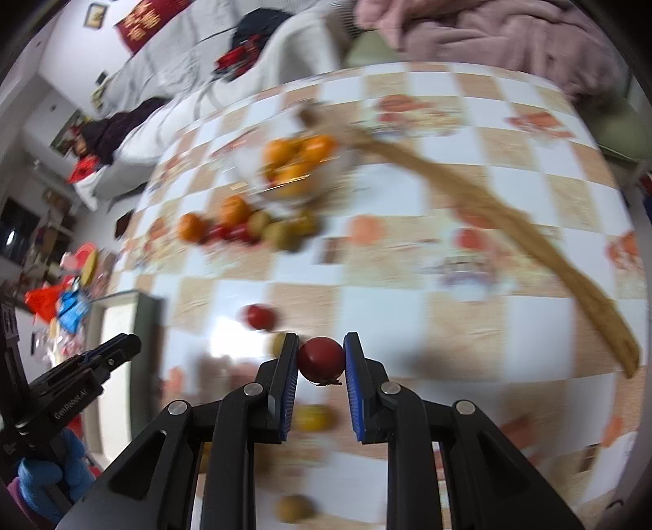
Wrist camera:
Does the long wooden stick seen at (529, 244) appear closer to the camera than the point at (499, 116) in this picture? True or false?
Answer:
true
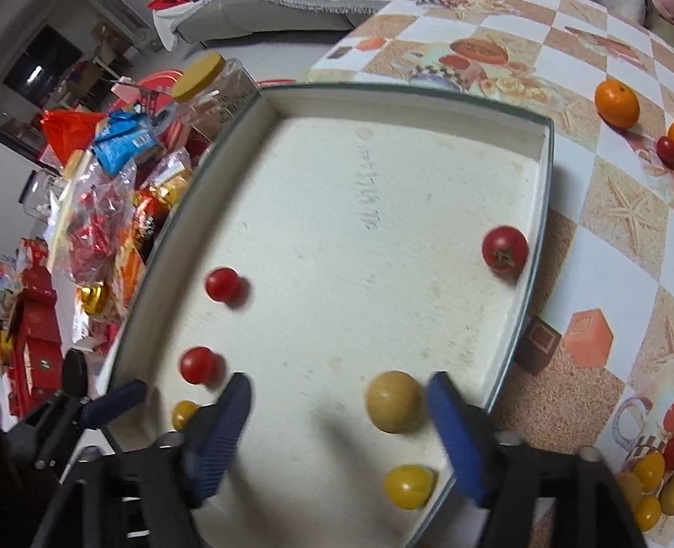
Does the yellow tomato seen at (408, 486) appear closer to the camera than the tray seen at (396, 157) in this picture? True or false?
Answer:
true
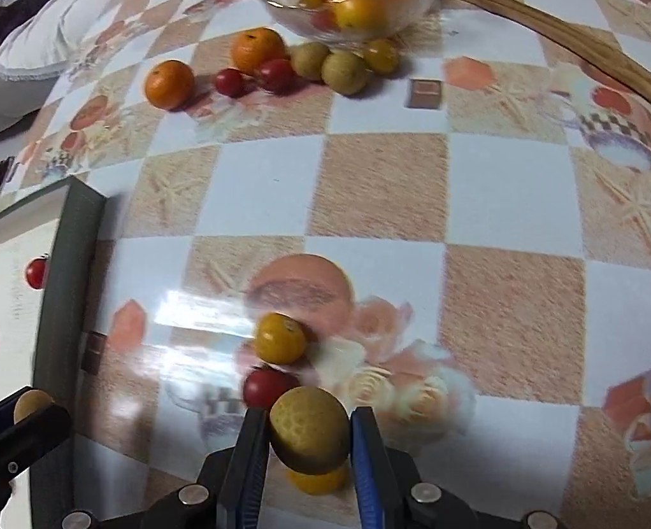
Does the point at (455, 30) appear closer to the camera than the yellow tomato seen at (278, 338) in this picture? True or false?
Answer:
false
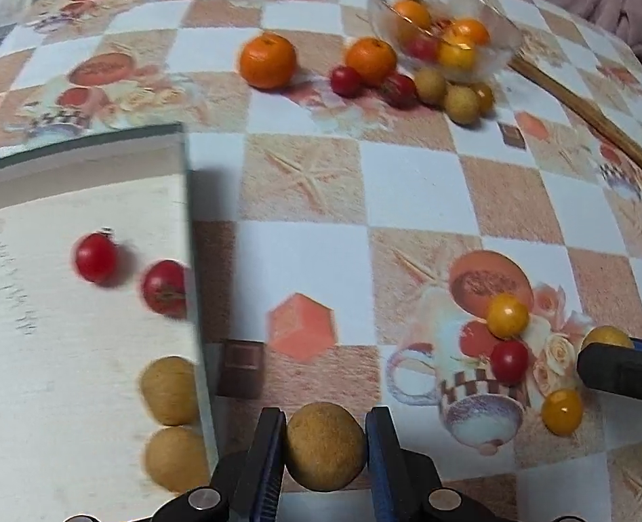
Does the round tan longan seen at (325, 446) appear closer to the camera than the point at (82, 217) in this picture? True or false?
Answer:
true
